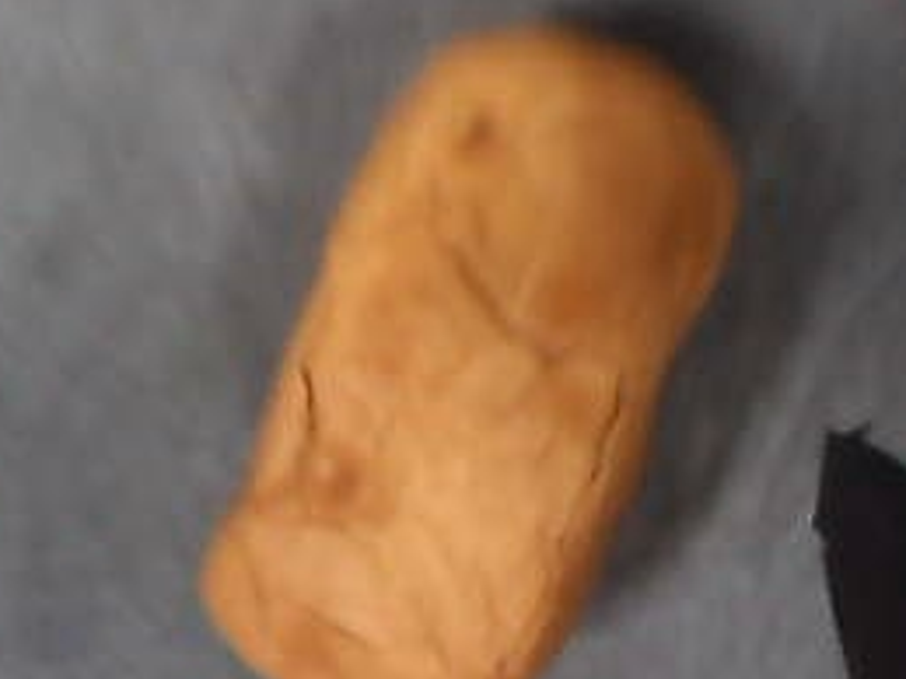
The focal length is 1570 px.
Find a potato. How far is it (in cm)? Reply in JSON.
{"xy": [477, 372], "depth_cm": 18.5}
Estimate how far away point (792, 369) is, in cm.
21.8
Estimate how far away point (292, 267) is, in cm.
24.6
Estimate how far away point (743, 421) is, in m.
0.220
